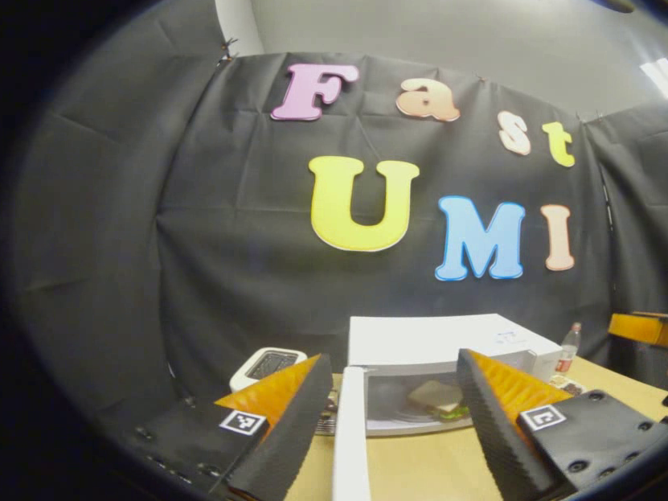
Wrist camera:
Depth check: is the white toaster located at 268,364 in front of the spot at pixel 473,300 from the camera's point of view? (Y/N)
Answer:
Y
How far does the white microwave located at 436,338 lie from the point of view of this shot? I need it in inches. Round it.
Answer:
19 in from the camera.
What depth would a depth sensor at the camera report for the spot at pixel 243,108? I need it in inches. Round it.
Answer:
Close to 30 in.
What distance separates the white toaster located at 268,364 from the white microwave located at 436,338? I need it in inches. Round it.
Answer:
My estimate is 15 in.
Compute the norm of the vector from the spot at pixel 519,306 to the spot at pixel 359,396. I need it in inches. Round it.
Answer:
My estimate is 32 in.
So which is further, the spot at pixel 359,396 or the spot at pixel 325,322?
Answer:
Looks like the spot at pixel 325,322.
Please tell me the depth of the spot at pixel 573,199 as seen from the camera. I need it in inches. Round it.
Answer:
Roughly 31 in.
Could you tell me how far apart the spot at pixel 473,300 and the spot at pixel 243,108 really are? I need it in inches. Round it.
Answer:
About 45 in.
